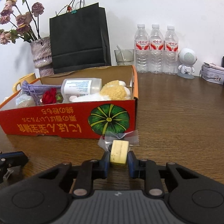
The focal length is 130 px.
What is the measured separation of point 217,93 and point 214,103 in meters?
0.112

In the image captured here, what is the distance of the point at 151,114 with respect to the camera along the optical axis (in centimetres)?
25.6

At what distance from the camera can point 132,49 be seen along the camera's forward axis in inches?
20.91

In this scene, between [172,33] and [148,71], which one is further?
[148,71]

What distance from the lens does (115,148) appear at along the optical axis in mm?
144

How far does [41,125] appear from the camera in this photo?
0.673 ft

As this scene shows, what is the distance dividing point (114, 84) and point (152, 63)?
13.57 inches

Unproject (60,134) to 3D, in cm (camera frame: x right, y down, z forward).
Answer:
(-9.2, 3.8, 21.2)

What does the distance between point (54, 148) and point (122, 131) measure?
11.8 cm

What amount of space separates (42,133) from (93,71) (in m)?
0.234

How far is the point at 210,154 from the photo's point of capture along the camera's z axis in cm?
14.8

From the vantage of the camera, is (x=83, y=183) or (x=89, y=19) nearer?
(x=83, y=183)

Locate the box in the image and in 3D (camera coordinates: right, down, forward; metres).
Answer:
[70,118], at (-0.063, 0.009, 0.187)

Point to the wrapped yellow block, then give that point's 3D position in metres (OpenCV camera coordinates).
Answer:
[119,152], at (0.008, 0.045, 0.141)

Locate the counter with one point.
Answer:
(187, 112)

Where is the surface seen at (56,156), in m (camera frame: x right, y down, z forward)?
(-0.090, 0.068, 0.183)

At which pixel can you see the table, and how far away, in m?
(187, 120), 0.226 m

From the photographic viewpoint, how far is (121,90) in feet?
0.743

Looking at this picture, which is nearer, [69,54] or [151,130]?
[151,130]

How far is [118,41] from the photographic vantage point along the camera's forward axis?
0.537 m

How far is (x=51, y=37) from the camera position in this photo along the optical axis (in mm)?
467
